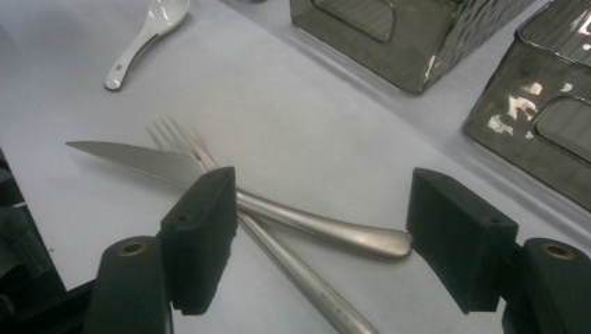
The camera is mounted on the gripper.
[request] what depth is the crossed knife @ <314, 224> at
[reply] 17.8 cm
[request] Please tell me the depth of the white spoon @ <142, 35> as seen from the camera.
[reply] 29.0 cm
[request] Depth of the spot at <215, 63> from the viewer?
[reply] 27.0 cm
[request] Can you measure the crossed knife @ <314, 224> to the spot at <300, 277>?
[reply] 3.0 cm
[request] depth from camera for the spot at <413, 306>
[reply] 15.8 cm
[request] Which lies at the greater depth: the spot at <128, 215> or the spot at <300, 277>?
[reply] the spot at <128, 215>
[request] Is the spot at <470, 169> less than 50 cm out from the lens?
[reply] yes
